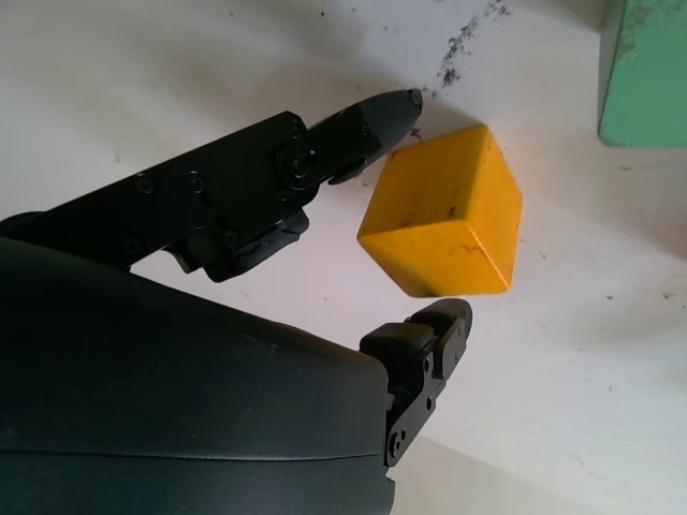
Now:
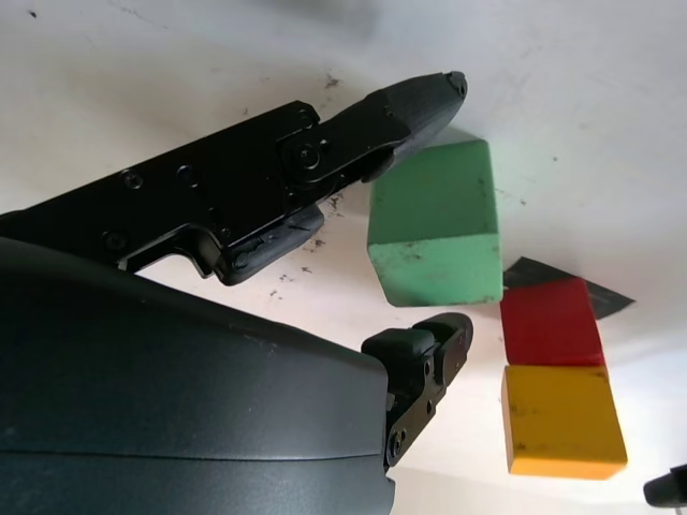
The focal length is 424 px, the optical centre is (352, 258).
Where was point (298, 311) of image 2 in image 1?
hidden
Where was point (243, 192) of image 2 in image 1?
on the gripper
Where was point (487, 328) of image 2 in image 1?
[662, 276]
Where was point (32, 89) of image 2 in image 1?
out of view
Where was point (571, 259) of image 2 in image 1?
out of view
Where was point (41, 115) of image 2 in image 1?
out of view
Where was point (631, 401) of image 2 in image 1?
out of view
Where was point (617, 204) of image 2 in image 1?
out of view
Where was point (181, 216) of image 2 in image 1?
on the gripper
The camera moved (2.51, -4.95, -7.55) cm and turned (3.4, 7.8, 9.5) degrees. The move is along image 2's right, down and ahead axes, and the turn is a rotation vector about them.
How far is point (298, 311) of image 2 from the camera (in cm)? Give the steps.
In image 1: hidden, so can't triangulate
Depth by eye: about 30.2 cm
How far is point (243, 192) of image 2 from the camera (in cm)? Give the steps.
In image 1: it moves with the camera, so can't triangulate
Depth by eye: about 8.6 cm
